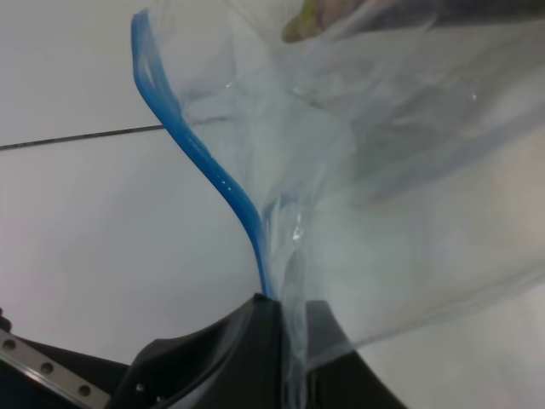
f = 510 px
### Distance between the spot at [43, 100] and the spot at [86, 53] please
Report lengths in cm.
5.7 cm

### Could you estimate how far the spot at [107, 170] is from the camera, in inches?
17.4 in

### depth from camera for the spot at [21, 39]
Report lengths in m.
0.461 m

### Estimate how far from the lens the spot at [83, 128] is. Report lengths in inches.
18.0 in

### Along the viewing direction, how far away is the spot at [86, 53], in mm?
463 mm

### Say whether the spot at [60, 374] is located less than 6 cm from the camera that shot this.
No

